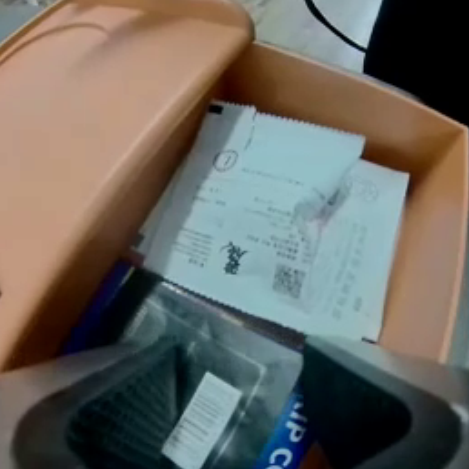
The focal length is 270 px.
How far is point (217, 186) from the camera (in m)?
0.127
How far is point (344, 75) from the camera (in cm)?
11.5
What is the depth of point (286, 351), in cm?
10.7
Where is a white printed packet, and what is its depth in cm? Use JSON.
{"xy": [282, 226], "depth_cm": 11.1}
